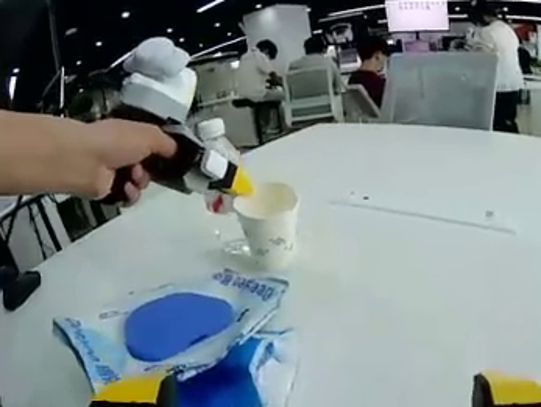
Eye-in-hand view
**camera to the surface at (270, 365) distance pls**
9.1 in

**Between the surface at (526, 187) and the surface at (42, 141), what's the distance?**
26.1 in

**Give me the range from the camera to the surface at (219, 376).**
9.3 in

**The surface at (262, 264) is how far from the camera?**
15.3 in

